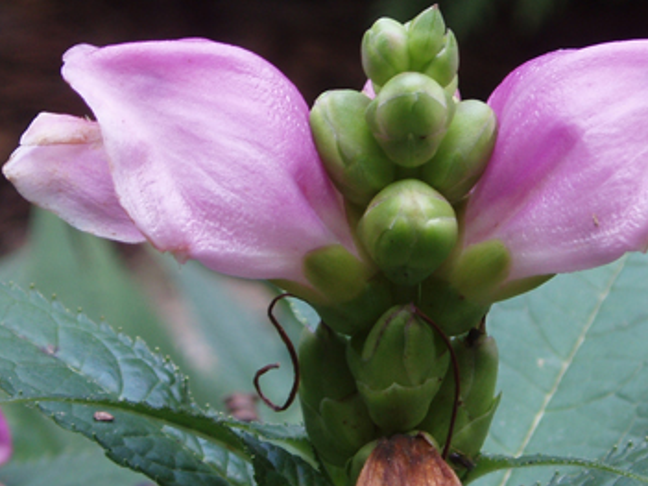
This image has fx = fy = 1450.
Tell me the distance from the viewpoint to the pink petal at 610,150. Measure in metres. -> I'd say 0.126 m.
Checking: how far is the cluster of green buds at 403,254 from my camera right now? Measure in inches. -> 4.9 in, roughly.
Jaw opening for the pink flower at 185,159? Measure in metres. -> I'd say 0.018 m.
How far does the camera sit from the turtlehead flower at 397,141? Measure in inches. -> Looks like 5.0 in.
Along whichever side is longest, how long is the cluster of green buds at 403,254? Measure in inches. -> That's around 1.7 in.
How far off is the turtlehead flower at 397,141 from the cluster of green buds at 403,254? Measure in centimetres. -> Approximately 1.0 cm.
